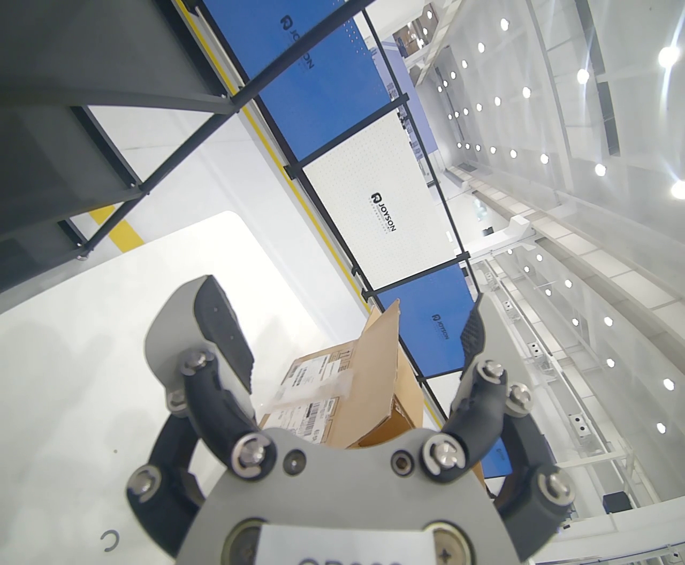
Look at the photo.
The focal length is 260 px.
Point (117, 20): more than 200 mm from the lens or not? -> yes
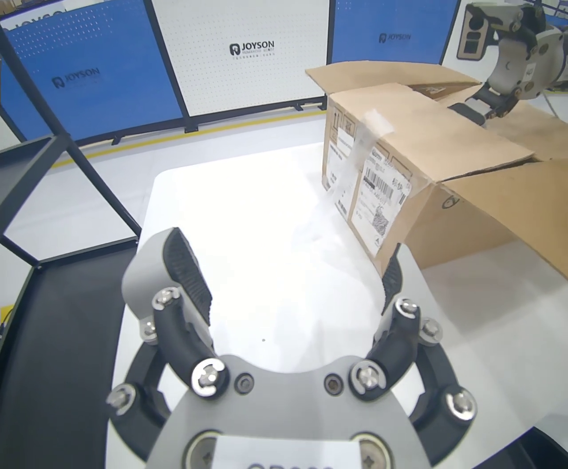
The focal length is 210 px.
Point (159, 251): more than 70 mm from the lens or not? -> yes
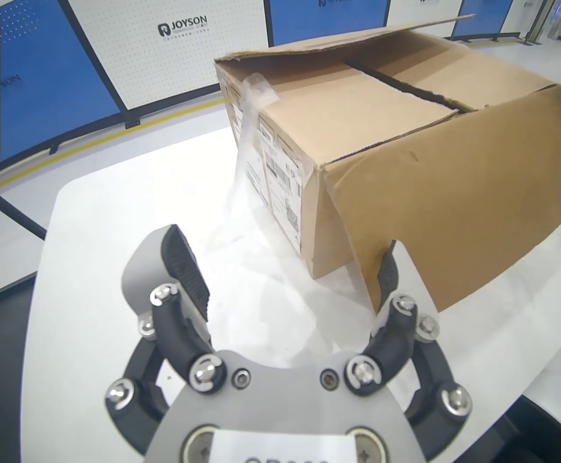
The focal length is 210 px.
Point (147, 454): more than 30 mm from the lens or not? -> yes
